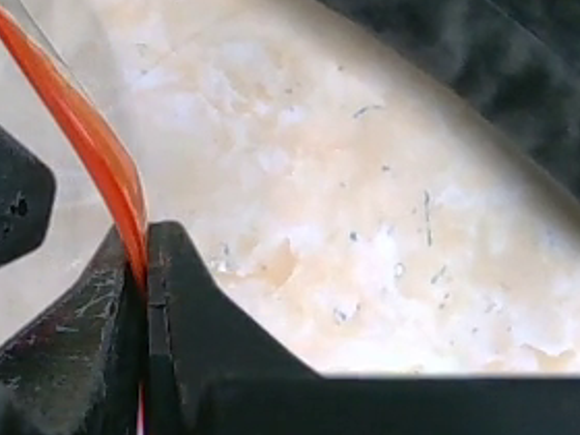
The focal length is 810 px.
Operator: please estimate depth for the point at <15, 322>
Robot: About 306 millimetres from the camera.
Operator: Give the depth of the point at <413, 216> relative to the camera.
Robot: Looks like 379 millimetres.
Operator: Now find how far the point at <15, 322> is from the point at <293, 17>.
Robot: It's about 179 millimetres.
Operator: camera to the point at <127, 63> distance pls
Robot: I'd say 331 millimetres.
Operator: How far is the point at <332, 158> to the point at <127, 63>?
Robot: Best guess: 100 millimetres.
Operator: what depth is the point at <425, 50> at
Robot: Close to 327 millimetres.
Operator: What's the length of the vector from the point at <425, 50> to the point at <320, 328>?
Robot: 123 millimetres or so.
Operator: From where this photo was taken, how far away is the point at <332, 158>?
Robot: The point at <332, 158> sits about 365 millimetres away.
